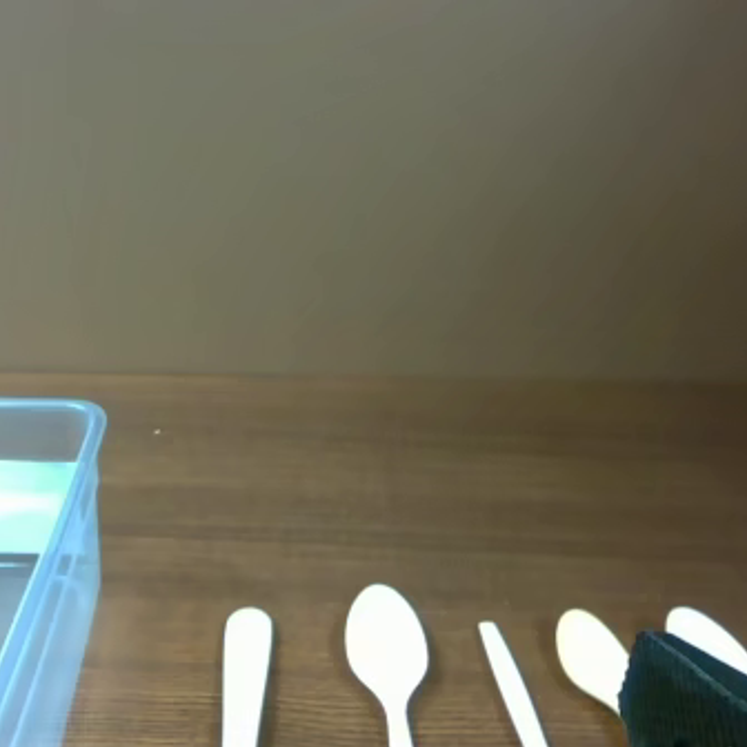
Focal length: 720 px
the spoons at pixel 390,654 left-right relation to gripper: Right
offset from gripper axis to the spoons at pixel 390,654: 53 millimeters to the right / 179 millimeters down
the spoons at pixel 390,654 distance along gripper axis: 186 millimeters
